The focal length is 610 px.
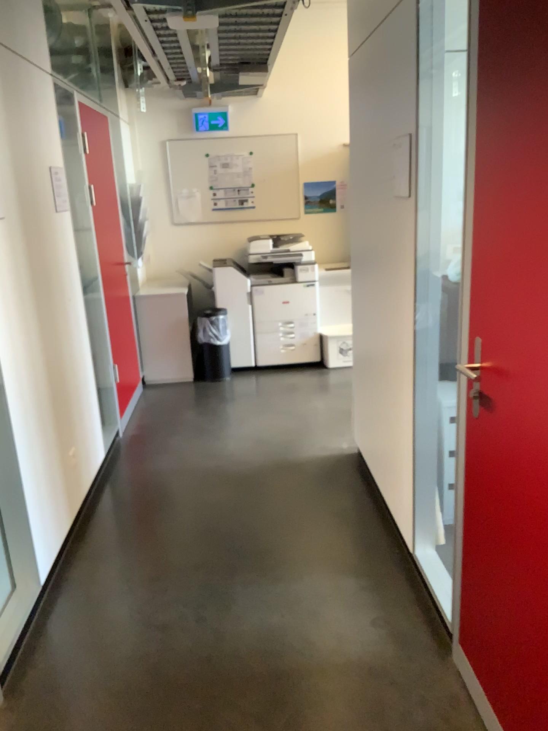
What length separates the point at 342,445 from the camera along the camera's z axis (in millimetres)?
3773

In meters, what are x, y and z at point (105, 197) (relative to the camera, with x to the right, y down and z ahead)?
(-1.14, -1.09, 4.18)

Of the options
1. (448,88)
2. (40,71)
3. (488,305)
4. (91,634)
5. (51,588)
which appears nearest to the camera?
(488,305)

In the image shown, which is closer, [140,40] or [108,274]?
[140,40]

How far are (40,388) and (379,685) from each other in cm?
169

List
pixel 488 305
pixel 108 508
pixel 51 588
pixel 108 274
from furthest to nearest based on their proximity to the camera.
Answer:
pixel 108 274 > pixel 108 508 > pixel 51 588 > pixel 488 305

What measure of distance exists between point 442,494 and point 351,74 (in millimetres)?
1757

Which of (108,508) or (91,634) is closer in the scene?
(91,634)

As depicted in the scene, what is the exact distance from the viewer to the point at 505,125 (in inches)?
53.7

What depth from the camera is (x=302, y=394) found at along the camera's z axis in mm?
4695

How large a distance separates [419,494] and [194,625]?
987 millimetres

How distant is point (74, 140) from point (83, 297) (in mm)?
846

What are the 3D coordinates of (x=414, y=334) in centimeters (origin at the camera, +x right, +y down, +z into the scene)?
(52, -9, 225)

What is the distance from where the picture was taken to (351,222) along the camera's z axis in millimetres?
2824

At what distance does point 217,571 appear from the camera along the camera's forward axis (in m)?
2.59

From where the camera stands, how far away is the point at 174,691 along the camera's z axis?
198 centimetres

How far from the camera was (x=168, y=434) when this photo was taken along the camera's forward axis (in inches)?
160

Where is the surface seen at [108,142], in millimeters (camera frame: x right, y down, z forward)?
(-1178, -1538, 4391)

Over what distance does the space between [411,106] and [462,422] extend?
117cm

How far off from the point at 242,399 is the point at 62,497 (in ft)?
6.68

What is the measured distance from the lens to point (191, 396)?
477 centimetres

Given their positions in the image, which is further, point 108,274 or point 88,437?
point 108,274

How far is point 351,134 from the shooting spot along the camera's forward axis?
267cm
